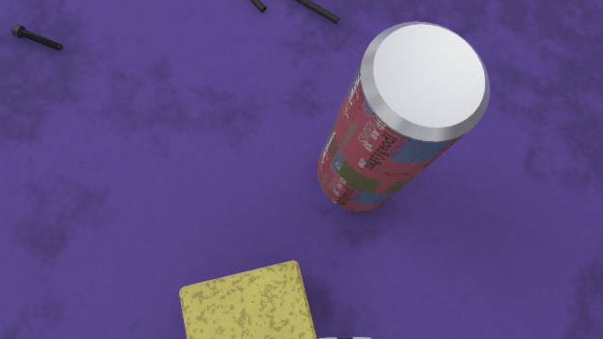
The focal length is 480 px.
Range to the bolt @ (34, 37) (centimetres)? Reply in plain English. Maybe 31.1 cm.
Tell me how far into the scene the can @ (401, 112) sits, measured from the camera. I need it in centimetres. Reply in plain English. 18.0 cm.
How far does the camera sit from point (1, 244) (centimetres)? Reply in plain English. 27.7 cm.
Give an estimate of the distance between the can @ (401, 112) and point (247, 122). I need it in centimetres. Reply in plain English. That's roughly 15.5 cm.
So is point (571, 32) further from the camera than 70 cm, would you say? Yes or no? no
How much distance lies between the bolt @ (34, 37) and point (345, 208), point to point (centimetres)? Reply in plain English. Somewhere around 23.0 cm.
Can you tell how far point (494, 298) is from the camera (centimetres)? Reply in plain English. Close to 29.8 cm.
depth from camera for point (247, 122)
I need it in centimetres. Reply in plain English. About 31.6 cm.
